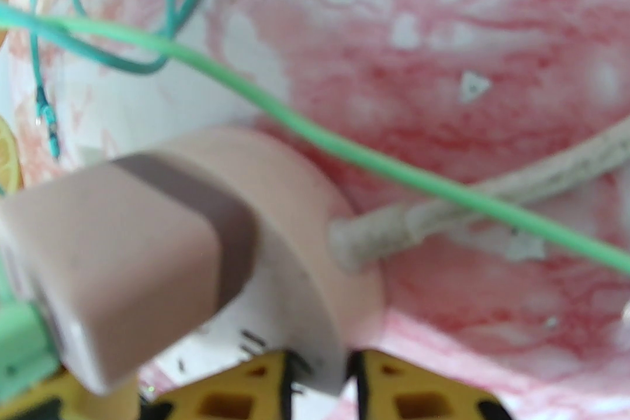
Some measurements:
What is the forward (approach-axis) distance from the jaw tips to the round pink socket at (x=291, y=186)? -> 0.022 m
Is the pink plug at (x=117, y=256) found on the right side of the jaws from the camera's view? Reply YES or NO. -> NO
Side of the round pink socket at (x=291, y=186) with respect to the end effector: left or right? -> left
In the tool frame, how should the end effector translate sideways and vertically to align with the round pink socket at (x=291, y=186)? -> 0.011 m left, 0.042 m up
